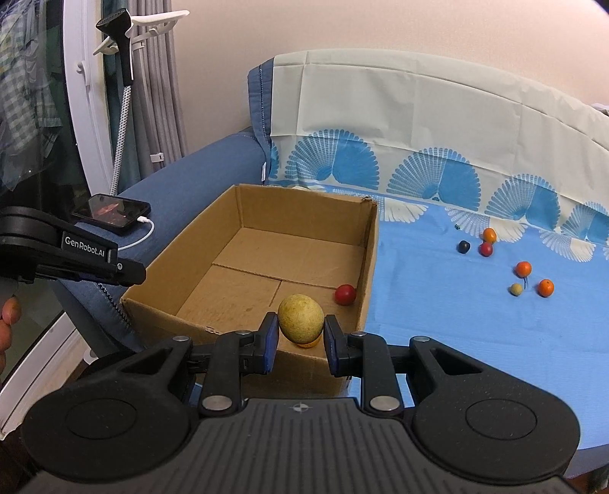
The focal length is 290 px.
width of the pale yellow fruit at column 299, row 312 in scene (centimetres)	2.1
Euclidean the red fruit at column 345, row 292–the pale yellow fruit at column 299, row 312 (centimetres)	30.0
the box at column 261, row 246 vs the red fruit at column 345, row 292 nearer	red fruit
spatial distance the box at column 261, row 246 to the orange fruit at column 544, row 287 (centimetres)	60.0
